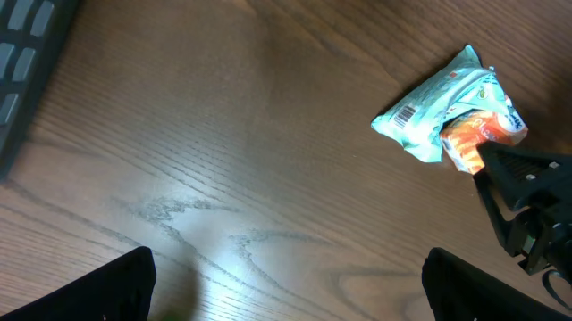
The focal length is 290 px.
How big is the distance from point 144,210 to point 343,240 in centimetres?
21.5

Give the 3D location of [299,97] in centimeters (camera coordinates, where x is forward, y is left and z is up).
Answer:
(29.3, -1.1, 6.4)

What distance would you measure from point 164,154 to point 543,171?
338 mm

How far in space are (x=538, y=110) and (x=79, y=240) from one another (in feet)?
1.697

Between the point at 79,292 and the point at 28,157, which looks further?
the point at 28,157

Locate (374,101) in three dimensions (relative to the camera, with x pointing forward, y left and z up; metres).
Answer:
(0.302, -0.090, 0.063)

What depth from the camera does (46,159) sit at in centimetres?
27.5

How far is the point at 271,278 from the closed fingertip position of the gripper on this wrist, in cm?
25.1

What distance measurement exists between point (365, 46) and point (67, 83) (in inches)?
11.29

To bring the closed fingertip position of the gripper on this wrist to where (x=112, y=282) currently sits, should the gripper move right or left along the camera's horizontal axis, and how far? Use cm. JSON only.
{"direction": "left", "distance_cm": 4.4}

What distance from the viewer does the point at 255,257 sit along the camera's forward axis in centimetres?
31.8

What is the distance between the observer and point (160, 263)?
30.7 cm

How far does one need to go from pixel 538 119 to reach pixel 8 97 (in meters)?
0.509

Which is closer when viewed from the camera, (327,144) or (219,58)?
(219,58)

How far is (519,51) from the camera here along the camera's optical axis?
31.1 centimetres

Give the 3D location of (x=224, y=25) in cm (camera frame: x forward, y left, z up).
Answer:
(27.2, 6.0, 12.8)

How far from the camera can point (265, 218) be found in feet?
1.022

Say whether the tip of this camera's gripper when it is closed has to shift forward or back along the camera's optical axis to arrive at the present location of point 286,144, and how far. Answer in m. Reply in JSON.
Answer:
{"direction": "forward", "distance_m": 0.204}

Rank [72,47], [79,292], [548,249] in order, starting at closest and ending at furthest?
[79,292] → [548,249] → [72,47]

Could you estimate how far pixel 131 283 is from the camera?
8.3 centimetres

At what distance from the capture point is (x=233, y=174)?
0.299 meters

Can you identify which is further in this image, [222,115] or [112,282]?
[222,115]

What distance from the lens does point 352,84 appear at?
29.6 centimetres

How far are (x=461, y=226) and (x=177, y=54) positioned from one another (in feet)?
1.194

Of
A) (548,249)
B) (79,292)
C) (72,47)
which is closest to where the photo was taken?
(79,292)

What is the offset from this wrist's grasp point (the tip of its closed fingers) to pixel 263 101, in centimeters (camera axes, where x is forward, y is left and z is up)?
(19.4, 2.4, 9.3)

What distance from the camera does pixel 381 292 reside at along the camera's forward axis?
34.5cm
